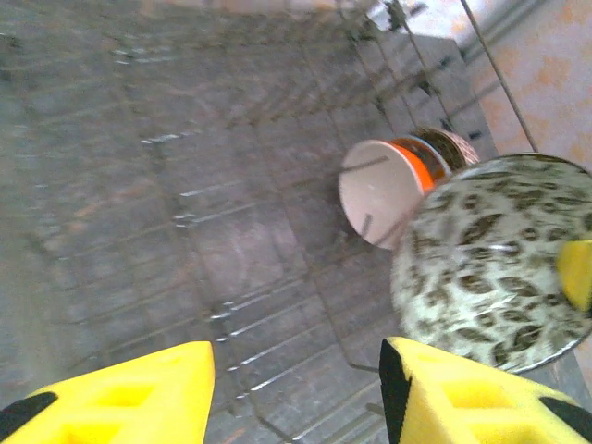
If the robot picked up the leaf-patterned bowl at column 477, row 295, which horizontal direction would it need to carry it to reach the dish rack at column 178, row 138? left
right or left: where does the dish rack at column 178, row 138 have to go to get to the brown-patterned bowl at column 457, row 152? right
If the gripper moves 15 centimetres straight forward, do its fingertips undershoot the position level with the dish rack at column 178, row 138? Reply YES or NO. YES
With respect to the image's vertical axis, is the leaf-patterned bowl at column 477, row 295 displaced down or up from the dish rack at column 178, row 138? down
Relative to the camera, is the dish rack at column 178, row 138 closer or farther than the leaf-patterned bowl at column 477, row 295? farther
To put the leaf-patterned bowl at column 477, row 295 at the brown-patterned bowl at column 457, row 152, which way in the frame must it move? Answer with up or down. up
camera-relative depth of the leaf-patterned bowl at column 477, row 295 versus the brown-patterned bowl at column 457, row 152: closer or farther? closer
